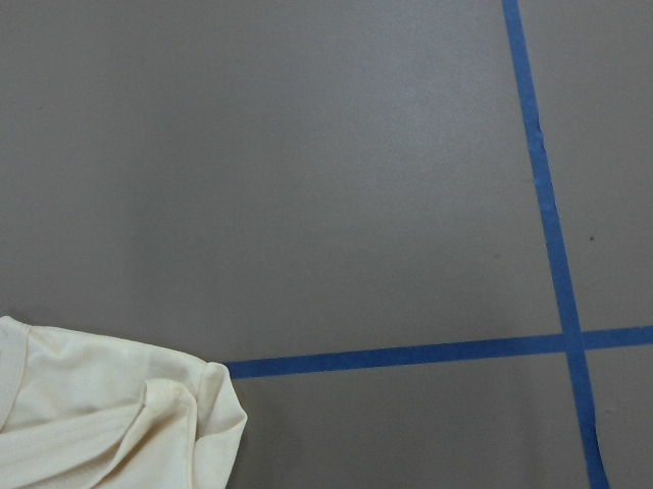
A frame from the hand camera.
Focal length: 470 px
### Out of the surface at x=356, y=387 and the surface at x=68, y=146, which one is the farther away?
the surface at x=68, y=146

### Give the depth of the surface at x=251, y=345 relative to the camera.
~27.9 centimeters

### How far away does the surface at x=222, y=273 sit from the point where this was shot?
~28.9 centimeters

### Using depth, how far is the surface at x=222, y=273 from the surface at x=190, y=398?
~7.5 centimeters

### quick q: the surface at x=190, y=398 under 12 centimeters from the cam?
no

### At what distance from the camera does the surface at x=384, y=406 appear?
~26.5 centimeters

### In this picture, how far from the camera is the surface at x=544, y=455?
~25.2 centimeters

